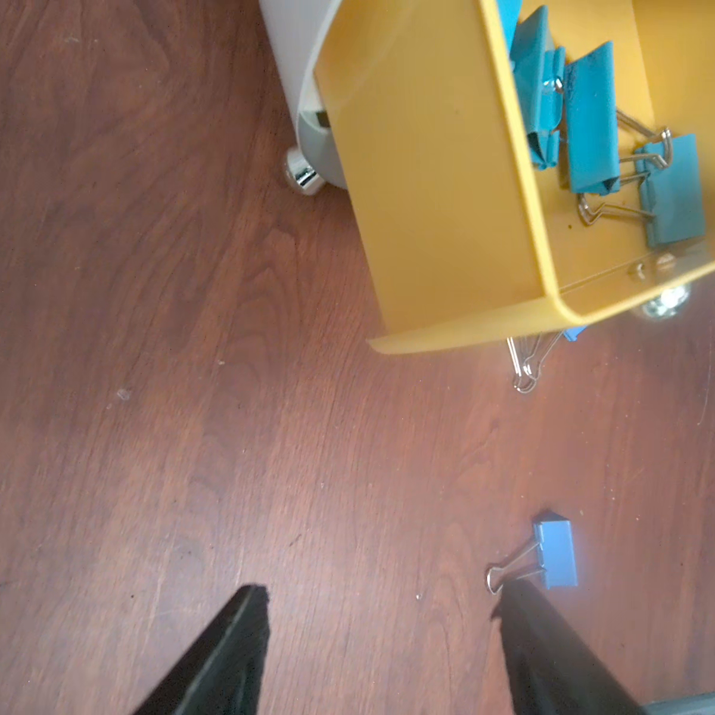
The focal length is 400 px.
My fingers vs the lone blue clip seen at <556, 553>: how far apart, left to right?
right 0.133 metres
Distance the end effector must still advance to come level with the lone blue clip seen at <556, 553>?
approximately 0.158 metres
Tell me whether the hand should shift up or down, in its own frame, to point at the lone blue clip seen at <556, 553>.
down
